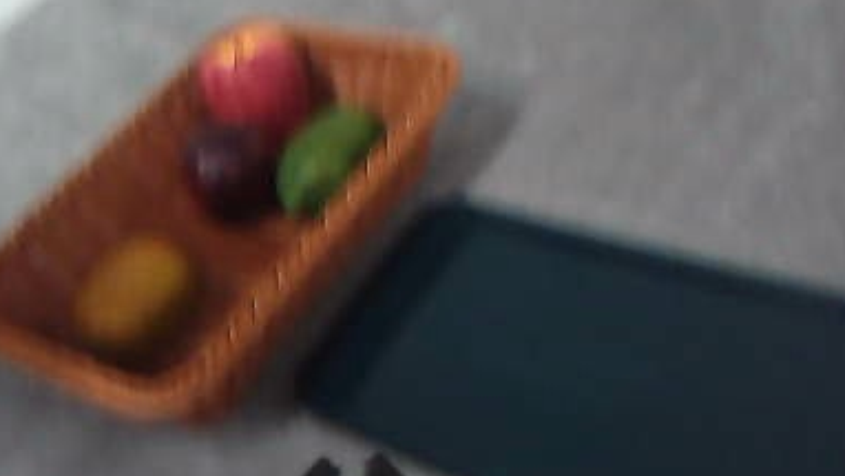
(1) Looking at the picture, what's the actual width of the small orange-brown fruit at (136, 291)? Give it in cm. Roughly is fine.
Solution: 7 cm
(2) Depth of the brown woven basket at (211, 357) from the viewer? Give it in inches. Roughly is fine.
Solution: 19 in
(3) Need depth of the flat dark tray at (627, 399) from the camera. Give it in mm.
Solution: 460 mm
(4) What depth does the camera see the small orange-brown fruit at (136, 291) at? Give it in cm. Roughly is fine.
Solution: 52 cm
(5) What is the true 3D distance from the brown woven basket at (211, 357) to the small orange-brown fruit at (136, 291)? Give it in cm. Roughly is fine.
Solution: 7 cm
